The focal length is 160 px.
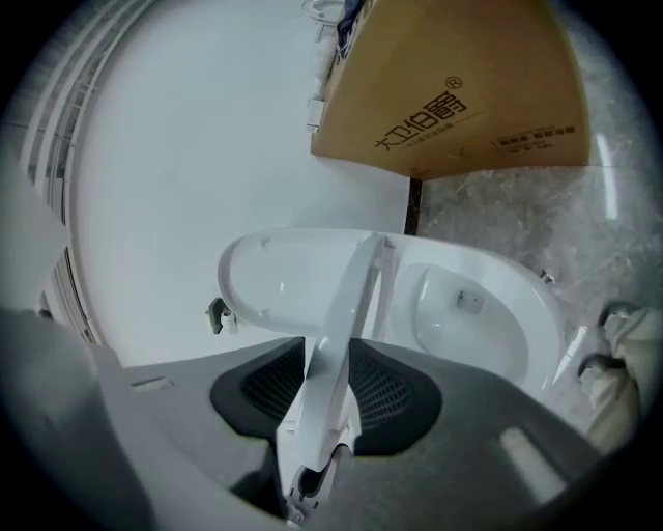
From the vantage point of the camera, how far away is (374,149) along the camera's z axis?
0.514 m

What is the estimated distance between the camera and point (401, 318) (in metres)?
0.465

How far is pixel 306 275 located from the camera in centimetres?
53.3

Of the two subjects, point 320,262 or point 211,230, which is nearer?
point 320,262

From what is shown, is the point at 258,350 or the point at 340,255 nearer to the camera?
the point at 258,350

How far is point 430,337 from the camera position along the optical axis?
0.434 metres

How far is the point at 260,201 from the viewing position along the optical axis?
0.640m

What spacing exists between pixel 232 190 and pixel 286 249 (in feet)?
1.335

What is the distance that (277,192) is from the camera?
2.120 ft

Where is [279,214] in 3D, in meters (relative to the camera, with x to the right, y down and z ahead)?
(-0.225, -0.222, 0.673)

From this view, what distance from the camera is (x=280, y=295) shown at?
54.1 cm

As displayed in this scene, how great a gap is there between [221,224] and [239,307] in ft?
1.269

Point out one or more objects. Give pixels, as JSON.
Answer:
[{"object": "hinge", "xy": [375, 249]}]

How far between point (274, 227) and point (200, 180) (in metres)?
0.418

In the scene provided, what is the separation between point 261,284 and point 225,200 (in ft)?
1.396

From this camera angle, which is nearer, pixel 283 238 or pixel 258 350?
pixel 258 350

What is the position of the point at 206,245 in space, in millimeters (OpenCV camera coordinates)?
(-575, -84, 625)

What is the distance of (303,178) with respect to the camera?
0.656 meters
